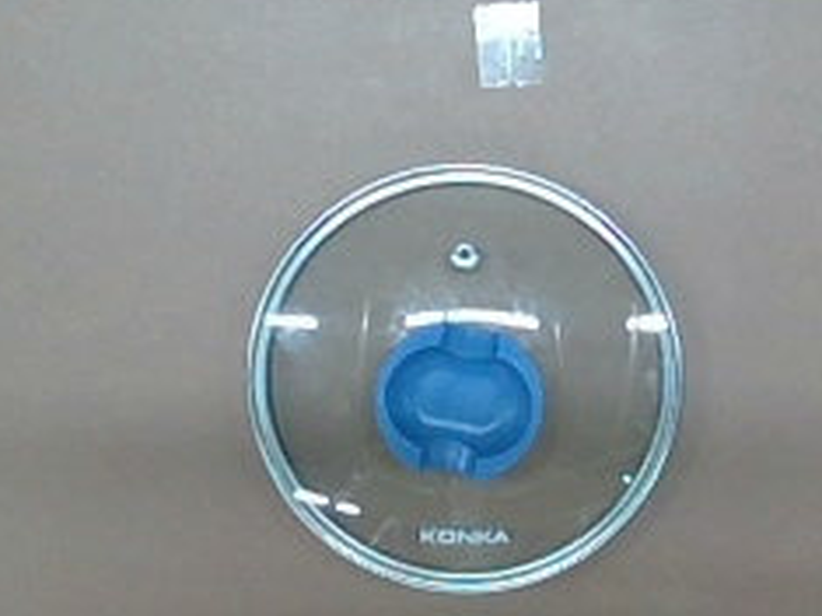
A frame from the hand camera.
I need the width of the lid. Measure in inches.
6.5 in

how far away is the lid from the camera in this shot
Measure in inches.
19.2 in

